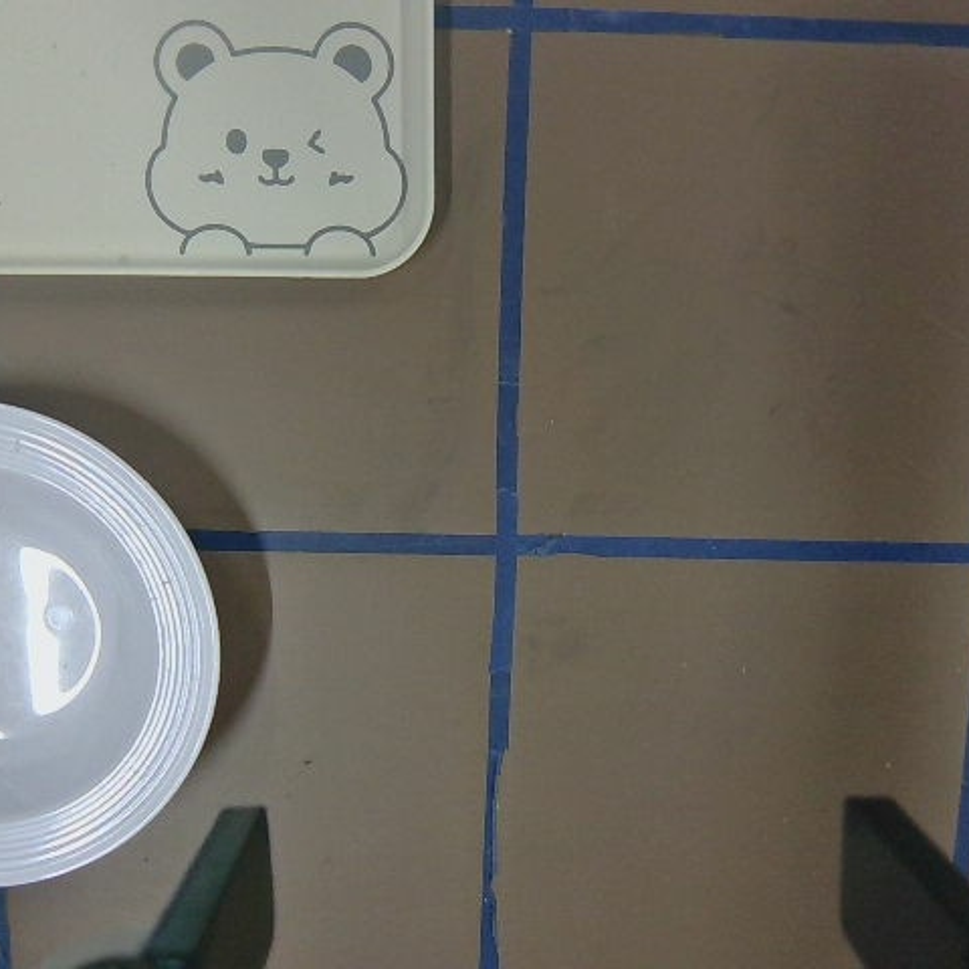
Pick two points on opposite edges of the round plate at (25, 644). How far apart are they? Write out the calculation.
Real span: about 22.0 cm
Opposite edges: (25, 412), (25, 881)
Span in pixels = 881 - 412 = 469 px
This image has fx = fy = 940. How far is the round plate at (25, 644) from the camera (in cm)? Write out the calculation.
Depth = focal length * real span / span in pixels = 940 * 22.0 / 469 = 44.1 cm
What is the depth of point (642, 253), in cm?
43.3
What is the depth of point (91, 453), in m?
0.406
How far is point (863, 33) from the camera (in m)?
0.422
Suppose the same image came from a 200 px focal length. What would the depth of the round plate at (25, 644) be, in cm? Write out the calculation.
Depth = focal length * real span / span in pixels = 200 * 22.0 / 469 = 9.4 cm
